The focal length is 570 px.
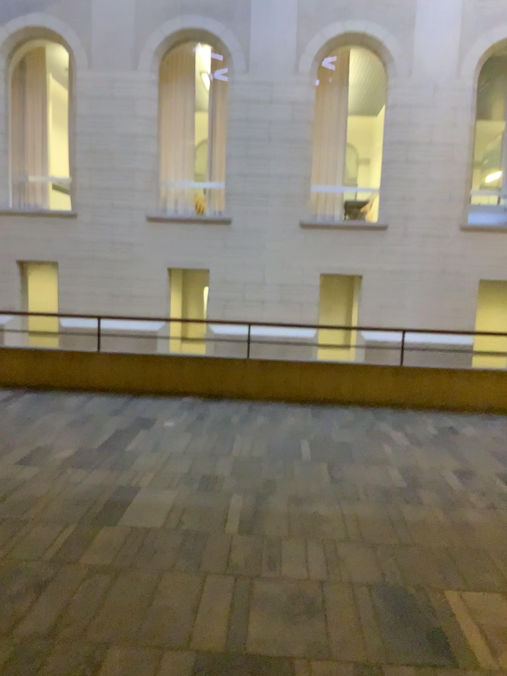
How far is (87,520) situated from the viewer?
3.35m

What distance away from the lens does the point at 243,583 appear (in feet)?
9.07

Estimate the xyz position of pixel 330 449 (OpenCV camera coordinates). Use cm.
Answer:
(67, 102, 489)

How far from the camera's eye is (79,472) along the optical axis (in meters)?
4.09

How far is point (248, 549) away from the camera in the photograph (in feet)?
10.2

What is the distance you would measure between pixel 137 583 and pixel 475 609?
1598 mm

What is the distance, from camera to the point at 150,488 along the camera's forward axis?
152 inches

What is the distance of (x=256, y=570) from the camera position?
2895 mm

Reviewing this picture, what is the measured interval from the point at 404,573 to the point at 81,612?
5.23ft

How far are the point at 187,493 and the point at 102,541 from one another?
2.63 feet

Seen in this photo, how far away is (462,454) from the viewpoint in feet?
15.8

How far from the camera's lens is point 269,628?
2426mm

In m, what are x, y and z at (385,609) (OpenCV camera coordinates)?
(0.61, 1.28, 2.59)

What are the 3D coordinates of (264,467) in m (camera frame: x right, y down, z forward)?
(0.09, 1.06, 4.38)

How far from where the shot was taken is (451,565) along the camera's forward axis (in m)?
3.03
